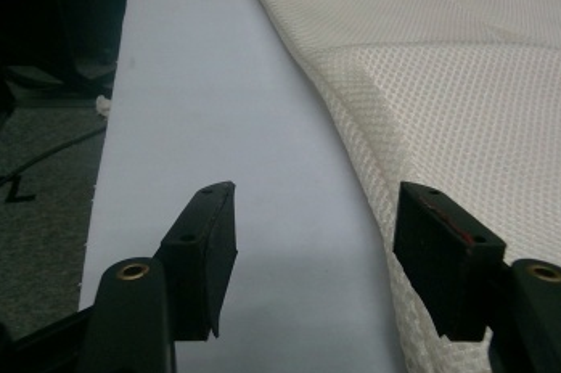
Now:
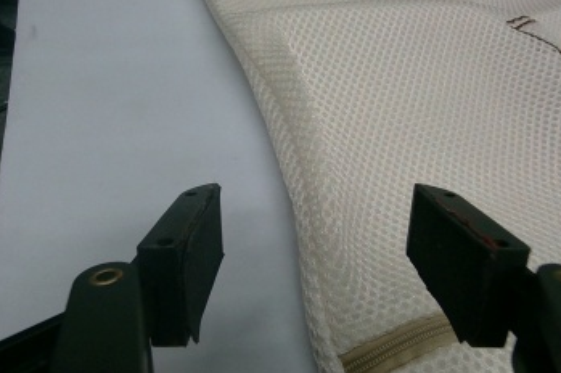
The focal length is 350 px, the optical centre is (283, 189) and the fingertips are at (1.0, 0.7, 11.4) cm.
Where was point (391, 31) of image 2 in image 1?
[470, 69]
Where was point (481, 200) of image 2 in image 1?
out of view
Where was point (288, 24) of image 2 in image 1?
[369, 59]
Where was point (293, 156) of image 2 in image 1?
[379, 180]
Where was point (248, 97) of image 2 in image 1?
[327, 127]
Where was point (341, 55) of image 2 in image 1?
[421, 89]
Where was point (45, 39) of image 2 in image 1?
[141, 69]
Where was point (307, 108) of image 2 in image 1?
[395, 133]
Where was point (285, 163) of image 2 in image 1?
[370, 186]
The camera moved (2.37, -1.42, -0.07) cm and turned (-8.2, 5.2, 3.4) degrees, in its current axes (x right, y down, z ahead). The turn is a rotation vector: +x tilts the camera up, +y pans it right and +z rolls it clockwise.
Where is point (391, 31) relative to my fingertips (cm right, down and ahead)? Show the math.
Same point in image 1: (470, 69)
Lens distortion: small
Corrected for the turn = (470, 69) rotated by (8.2, -5.2, -3.4) degrees = (432, 6)
Parallax in x = 432 - 391 = 41 px
Pixels from centre = 432 - 283 = 149 px
Depth = (focal length · move right - pixels from centre · move ahead) / parallax = (350 · 2.37 - 149 · (-0.07)) / 41 = (829.5 - (-10.43)) / 41 = 839.93 / 41 = 20.5 cm
Right of the camera ≈ 6.4 cm
Down from the camera ≈ -9.4 cm
Offset = (right, down, depth) - fingertips = (6.4, -9.4, 20.5) - (1.0, 0.7, 11.4) = (5.4, -10.1, 9.1) cm
Between the fingers? no
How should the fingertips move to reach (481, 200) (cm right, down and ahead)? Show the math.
Same point in image 1: out of view, so can't triangulate
Depth ≈ 16.8 cm
Right of the camera = (x - centre x) · depth / focal length = (481 - 283) · 16.8 / 350 = 9.5 cm
Down from the camera = (y - centre y) · depth / focal length = (200 - 189) · 16.8 / 350 = 0.5 cm
Offset = (right, down, depth) - fingertips = (9.5, 0.5, 16.8) - (1.0, 0.7, 11.4) = (8.5, -0.2, 5.4) cm
Between the fingers? no
